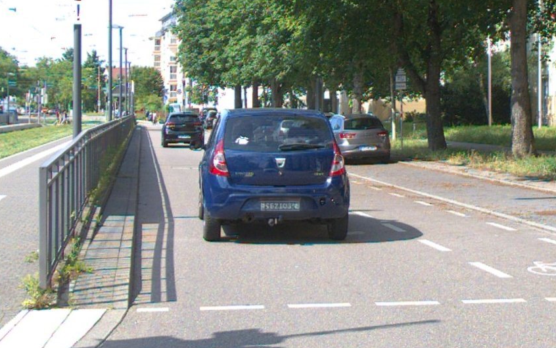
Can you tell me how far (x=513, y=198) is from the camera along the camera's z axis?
18.2m

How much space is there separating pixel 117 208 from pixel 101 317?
7.50m

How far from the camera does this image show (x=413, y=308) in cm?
806

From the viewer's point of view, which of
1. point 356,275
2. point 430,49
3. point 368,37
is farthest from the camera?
point 430,49

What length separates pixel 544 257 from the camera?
10.9m

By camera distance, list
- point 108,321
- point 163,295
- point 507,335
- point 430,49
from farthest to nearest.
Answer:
point 430,49 > point 163,295 > point 108,321 > point 507,335

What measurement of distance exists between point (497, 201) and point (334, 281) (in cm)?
898

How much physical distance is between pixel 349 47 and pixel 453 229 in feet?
67.2

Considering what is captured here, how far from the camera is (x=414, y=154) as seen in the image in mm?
33780

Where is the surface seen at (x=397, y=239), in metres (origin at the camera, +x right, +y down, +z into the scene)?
(1.43, 0.74, 12.64)

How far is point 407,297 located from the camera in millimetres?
8610

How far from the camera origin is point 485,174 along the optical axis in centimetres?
2393

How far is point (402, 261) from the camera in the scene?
421 inches

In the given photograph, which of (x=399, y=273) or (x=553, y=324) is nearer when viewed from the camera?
(x=553, y=324)

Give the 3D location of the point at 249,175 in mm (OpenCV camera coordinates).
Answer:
(-306, 8, 11629)

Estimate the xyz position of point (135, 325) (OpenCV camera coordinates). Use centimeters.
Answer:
(-97, 98, 747)

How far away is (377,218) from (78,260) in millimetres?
6597

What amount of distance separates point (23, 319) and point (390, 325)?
2.58 metres

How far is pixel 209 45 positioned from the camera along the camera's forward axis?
3067 inches

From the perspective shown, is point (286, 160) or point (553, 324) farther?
point (286, 160)

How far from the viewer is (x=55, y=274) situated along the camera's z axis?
855 centimetres

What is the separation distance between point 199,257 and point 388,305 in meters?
3.15

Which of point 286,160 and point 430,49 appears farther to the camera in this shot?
point 430,49
